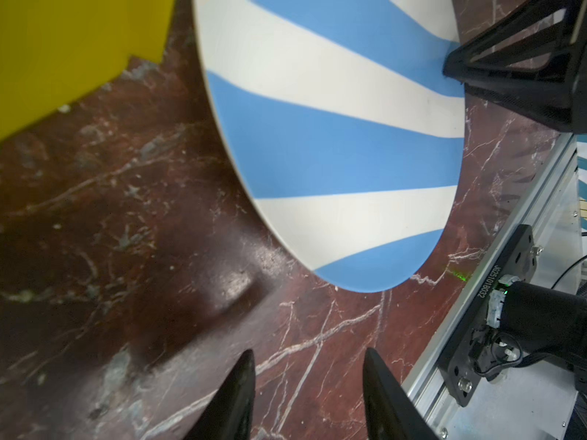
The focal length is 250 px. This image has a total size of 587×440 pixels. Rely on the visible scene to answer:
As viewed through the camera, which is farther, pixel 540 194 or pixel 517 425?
pixel 517 425

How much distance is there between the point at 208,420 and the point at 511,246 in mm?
333

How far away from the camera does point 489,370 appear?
0.792 feet

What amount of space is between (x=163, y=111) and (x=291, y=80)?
2.17 inches

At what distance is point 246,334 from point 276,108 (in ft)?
0.337

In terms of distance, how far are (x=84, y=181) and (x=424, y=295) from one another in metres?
0.224

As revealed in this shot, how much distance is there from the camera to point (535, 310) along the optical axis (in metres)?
0.211

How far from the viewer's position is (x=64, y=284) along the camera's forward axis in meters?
0.092

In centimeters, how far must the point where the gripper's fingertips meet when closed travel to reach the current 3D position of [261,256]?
5.1

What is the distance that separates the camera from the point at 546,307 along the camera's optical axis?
0.207m

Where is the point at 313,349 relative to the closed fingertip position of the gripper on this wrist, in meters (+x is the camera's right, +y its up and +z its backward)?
(0.007, -0.022, -0.054)

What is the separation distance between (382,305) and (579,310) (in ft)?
0.593

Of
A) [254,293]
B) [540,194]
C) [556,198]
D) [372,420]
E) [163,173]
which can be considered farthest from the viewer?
[556,198]

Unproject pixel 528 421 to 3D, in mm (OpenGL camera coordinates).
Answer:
(364, -291, -356)

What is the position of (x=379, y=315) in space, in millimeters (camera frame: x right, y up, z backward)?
(62, -64, -174)

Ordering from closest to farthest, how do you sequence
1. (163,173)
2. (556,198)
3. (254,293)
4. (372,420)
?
1. (372,420)
2. (163,173)
3. (254,293)
4. (556,198)

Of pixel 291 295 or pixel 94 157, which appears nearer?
pixel 94 157

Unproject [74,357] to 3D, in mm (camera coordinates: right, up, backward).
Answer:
(-79, -47, -95)

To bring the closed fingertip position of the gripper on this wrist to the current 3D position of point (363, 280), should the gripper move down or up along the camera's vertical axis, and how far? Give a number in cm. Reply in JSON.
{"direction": "up", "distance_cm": 1.9}

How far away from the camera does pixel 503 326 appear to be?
22.5 centimetres

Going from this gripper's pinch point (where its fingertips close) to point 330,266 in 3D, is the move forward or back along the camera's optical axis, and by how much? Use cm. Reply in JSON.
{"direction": "forward", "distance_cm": 3.0}

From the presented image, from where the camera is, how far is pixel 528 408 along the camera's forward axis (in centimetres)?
35.1

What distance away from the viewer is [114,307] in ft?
0.326

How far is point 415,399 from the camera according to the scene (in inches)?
8.06

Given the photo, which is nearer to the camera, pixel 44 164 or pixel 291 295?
pixel 44 164

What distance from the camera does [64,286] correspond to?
0.301 feet
